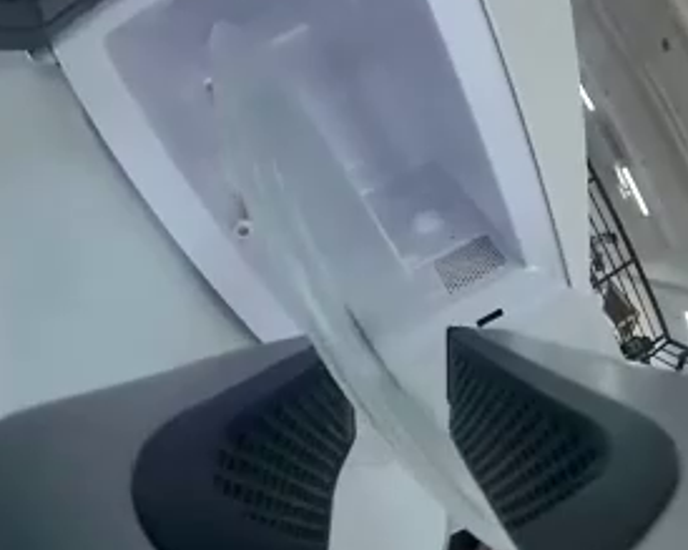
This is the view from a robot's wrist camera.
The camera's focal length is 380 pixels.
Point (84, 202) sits 24 cm from the camera.
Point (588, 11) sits 401 cm from the camera.
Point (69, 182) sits 23 cm from the camera.
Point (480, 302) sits 31 cm from the camera.
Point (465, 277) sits 31 cm from the camera.
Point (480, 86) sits 19 cm from the camera.
